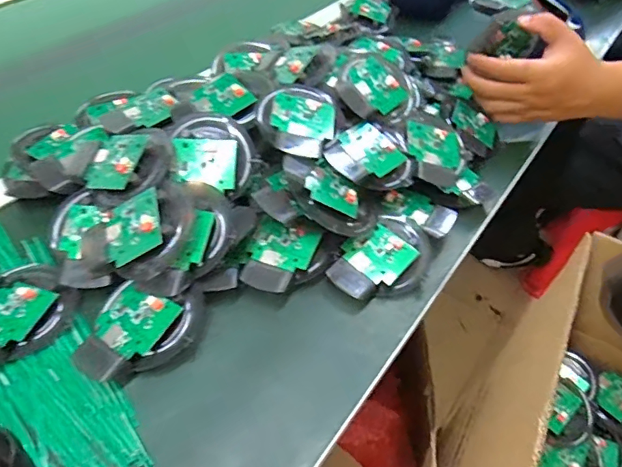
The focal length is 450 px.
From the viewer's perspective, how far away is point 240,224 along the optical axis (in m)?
0.407

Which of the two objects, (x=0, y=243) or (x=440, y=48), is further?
(x=440, y=48)

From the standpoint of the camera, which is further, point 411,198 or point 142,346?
point 411,198

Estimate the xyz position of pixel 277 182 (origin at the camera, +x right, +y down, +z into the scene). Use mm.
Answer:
(-32, -48, 429)

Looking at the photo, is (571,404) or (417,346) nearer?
(571,404)

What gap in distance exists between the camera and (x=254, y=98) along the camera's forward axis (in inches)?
17.85

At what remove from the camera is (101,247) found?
390 millimetres

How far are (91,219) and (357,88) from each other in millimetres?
289

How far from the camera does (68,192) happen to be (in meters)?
0.434

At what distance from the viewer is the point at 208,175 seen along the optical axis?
1.370ft

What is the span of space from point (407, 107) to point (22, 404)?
17.67 inches

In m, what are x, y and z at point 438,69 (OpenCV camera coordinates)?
(0.176, -0.226, 0.622)

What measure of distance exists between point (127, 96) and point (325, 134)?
255mm

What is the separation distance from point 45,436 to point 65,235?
16.9cm

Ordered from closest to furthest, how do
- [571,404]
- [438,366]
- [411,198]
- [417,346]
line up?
[411,198]
[571,404]
[417,346]
[438,366]

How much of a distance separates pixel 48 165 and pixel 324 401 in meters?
0.340

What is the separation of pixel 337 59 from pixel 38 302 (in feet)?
1.257

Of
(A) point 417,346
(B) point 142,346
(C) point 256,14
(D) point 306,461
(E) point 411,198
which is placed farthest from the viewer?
(C) point 256,14

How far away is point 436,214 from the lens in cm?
45.4

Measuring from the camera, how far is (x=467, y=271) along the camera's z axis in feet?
4.366

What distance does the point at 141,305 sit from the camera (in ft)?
1.203

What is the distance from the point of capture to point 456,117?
54.2 cm

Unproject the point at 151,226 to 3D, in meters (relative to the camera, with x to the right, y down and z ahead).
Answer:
(-0.129, -0.006, 0.370)
